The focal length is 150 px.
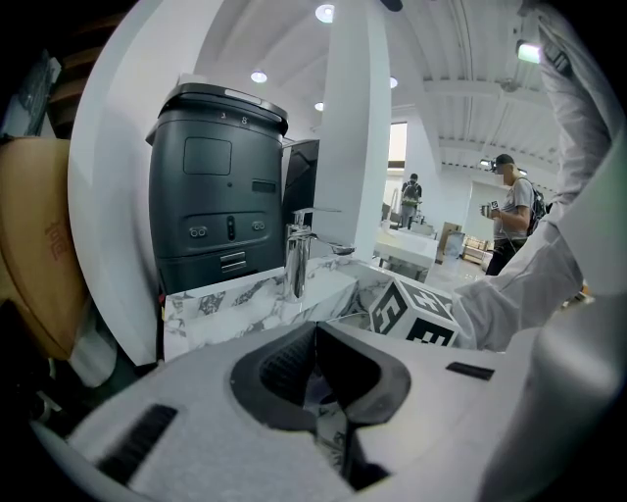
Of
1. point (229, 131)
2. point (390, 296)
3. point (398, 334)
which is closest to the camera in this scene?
point (398, 334)

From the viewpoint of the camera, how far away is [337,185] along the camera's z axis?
540 millimetres

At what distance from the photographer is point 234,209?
48.7 cm

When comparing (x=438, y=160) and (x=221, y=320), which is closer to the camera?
(x=221, y=320)

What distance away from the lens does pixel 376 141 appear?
0.448m

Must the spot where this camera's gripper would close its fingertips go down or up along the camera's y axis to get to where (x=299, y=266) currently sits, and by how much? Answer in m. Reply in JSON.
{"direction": "up", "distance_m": 0.026}

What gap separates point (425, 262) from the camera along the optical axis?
547 mm

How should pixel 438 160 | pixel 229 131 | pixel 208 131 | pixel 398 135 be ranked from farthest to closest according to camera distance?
pixel 398 135, pixel 438 160, pixel 229 131, pixel 208 131

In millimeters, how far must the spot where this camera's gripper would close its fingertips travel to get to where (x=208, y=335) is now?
190

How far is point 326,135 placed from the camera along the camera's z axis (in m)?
0.531

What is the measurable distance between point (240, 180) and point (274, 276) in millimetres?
400

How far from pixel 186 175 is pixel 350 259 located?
0.566 m

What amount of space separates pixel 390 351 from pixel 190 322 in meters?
0.273

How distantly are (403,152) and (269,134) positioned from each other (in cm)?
548.7

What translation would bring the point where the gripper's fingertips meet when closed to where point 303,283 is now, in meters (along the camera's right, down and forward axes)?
(-0.029, 0.010, 0.170)

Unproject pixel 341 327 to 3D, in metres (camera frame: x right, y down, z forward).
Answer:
(0.019, 0.054, 0.096)

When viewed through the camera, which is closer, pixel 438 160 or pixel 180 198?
pixel 180 198

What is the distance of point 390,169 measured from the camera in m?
4.642

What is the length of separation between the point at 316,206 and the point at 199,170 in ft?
1.543

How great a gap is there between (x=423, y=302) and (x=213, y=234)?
57.5 centimetres

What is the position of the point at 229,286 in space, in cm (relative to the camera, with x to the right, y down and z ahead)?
(-14.9, 6.3, 23.7)

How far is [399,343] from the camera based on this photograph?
0.219 feet

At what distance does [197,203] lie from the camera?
0.390 m

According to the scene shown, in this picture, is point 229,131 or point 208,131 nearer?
point 208,131

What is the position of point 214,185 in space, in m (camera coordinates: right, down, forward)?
(-0.330, -0.216, 0.410)

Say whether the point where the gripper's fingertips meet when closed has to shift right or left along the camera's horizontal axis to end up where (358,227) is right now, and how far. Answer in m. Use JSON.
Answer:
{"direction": "right", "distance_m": 0.149}

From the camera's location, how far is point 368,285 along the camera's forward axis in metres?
0.383
